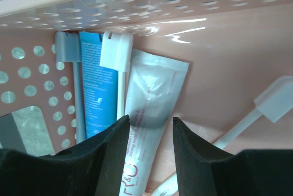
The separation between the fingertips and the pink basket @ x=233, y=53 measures 82 millimeters.
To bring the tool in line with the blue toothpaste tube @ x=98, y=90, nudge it left.
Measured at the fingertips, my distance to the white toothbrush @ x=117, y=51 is 61 millimeters.
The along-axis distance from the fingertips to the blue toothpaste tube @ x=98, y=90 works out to 23 millimeters.
